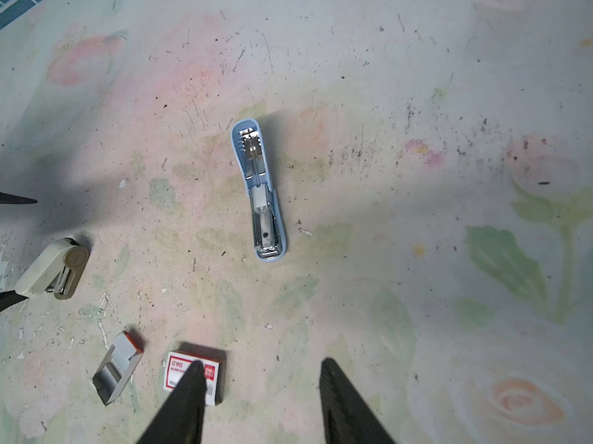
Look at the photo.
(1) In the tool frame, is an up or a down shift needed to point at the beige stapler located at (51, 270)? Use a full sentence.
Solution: For pointing at the beige stapler located at (51, 270), the required vertical shift in the end effector's frame is down.
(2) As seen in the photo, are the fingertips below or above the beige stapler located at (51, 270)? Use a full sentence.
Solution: In the photo, the fingertips are below the beige stapler located at (51, 270).
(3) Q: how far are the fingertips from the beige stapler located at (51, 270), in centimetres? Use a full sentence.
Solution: The gap between the jaw tips and the beige stapler located at (51, 270) is about 28.7 cm.
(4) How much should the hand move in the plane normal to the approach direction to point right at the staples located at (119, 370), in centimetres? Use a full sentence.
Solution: The sideways and vertical offset from the gripper's axis to the staples located at (119, 370) is 13.5 cm to the left and 14.7 cm down.
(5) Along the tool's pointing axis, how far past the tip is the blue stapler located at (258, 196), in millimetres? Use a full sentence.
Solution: Moving straight along its axis, the tool tip reaches the level of the blue stapler located at (258, 196) after 145 mm.
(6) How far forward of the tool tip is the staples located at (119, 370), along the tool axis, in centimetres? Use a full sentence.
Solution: The fingertips would come level with the staples located at (119, 370) after a forward move of 10.7 cm.
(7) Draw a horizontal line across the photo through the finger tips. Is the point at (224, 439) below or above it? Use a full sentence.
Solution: In the photo, the point at (224, 439) is below the finger tips.
